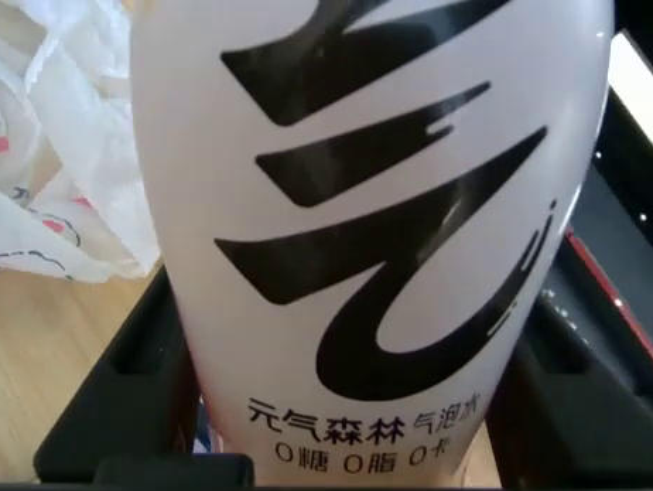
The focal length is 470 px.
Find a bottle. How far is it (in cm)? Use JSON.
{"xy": [366, 129], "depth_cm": 5.1}
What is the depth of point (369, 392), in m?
0.070
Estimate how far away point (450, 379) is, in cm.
7.1
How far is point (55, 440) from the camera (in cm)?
6.9
